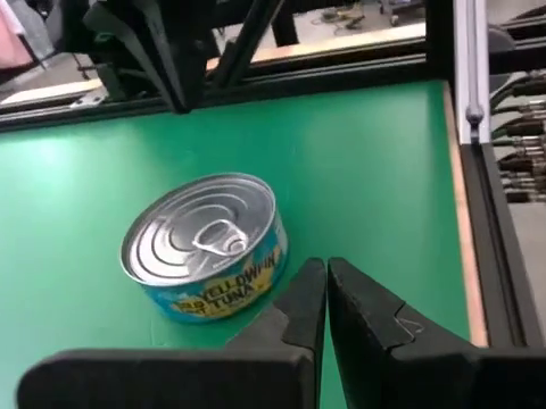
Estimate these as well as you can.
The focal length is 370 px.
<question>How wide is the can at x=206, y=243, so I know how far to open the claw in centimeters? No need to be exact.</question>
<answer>7</answer>
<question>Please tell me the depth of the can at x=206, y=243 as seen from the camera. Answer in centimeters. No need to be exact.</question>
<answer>18</answer>
